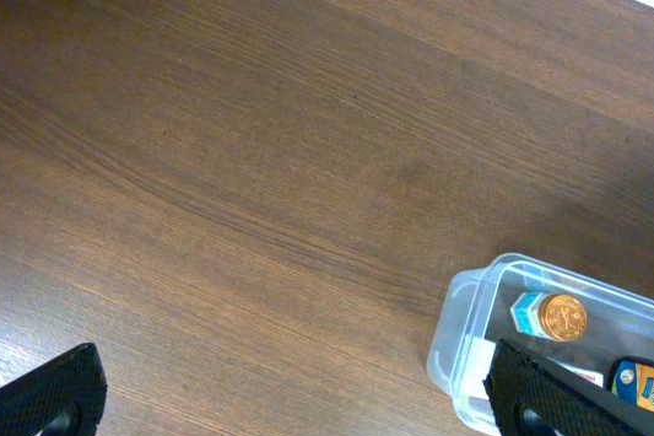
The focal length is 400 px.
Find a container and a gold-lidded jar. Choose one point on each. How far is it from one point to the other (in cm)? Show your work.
Container: pixel (636, 329), depth ≈ 39.7 cm
Gold-lidded jar: pixel (562, 311), depth ≈ 34.0 cm
Difference across the image ≈ 11.7 cm
Depth difference = 39.7 - 34.0 = 5.7 cm
Total distance = √(difference across the image² + depth difference²) = √(11.7² + 5.7²) = 13.0 cm
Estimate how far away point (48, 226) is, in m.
0.387
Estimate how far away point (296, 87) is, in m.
0.419
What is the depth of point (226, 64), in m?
0.419
